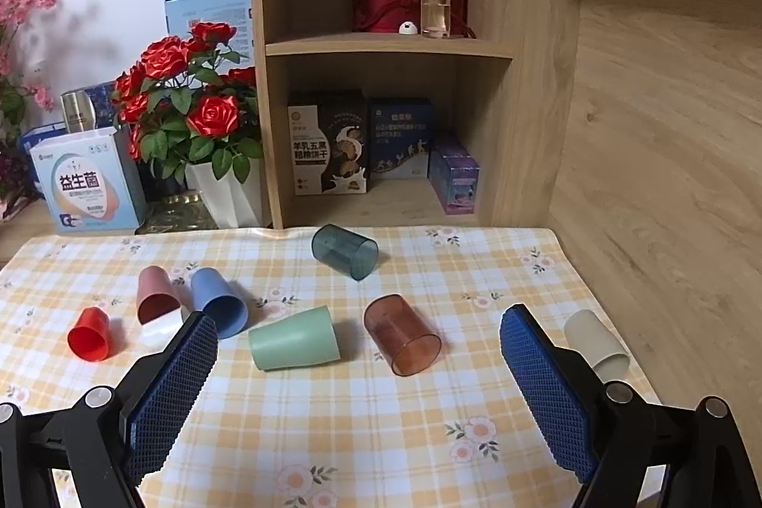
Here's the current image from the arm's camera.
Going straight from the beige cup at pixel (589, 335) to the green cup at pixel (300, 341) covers 37.5 cm.
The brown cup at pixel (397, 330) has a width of 6.5 cm.
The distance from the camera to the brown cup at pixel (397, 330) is 45.5 cm.
